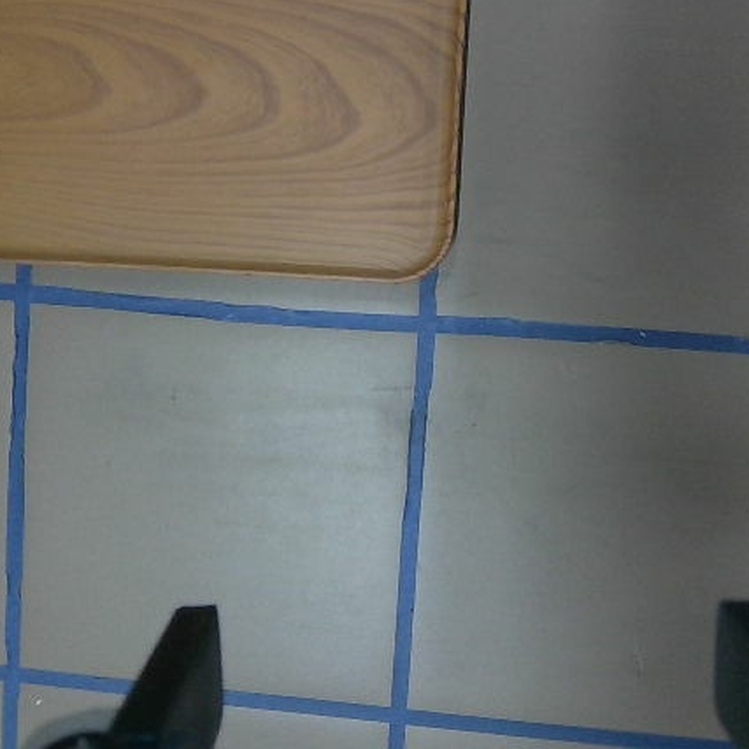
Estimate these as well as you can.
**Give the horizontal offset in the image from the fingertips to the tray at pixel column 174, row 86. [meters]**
left 0.14 m

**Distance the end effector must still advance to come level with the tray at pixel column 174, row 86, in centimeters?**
32 cm

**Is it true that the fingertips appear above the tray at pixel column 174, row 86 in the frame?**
no

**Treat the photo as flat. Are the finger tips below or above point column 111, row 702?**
above

